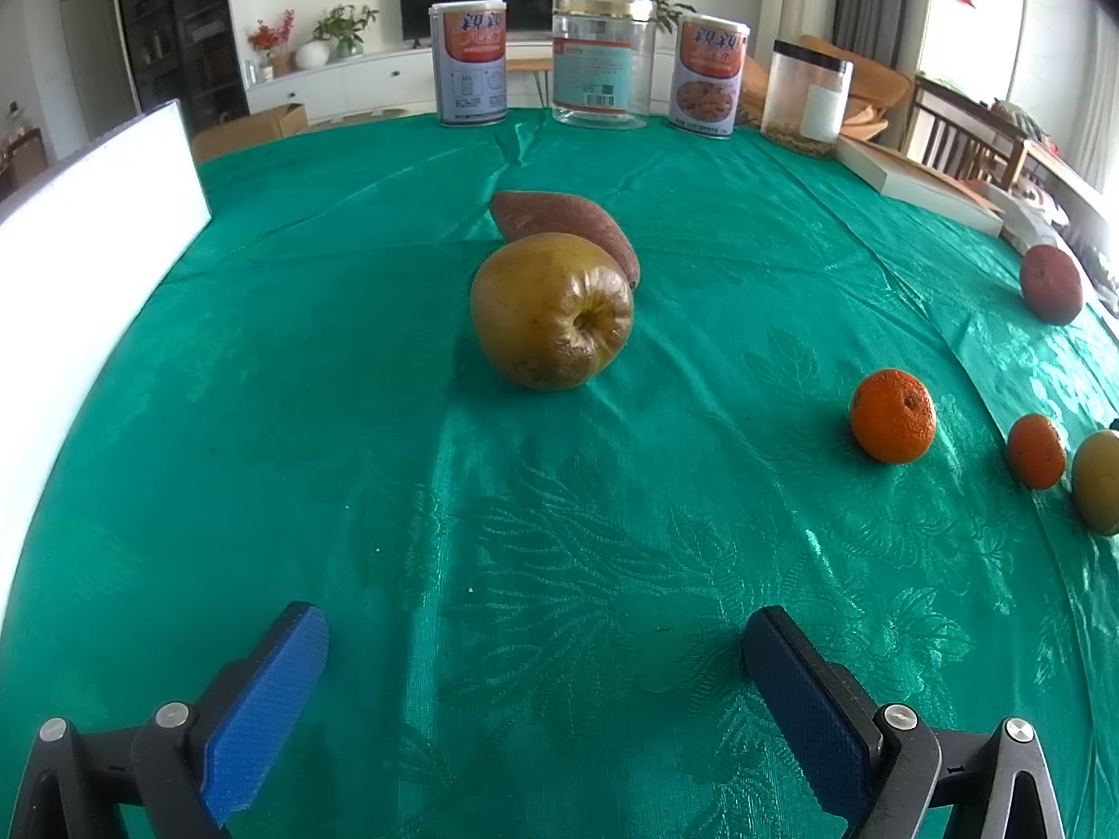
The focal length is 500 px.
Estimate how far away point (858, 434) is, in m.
0.138
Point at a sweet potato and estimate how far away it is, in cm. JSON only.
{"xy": [520, 213], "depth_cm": 17.5}
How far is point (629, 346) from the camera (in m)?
0.169
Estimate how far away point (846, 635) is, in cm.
10.6
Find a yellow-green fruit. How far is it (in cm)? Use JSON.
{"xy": [551, 304], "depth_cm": 12.4}
